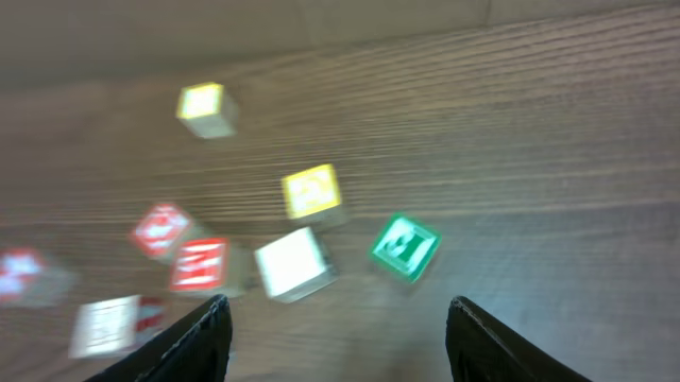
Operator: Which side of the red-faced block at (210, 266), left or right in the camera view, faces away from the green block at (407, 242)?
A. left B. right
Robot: A
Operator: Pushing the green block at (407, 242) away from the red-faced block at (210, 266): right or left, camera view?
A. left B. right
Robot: B
